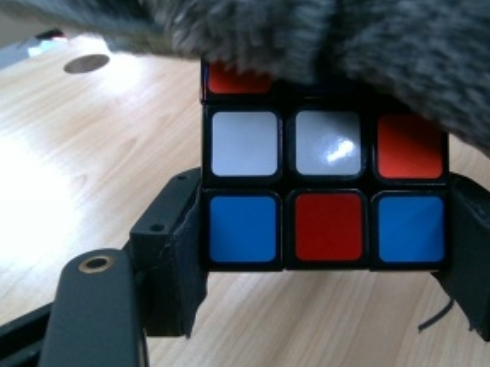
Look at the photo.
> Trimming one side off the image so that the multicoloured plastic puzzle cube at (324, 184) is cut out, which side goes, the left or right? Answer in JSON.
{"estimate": "right"}
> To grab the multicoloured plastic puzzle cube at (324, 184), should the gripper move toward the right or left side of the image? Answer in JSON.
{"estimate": "right"}
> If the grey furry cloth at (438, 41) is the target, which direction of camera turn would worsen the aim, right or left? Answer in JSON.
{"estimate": "left"}
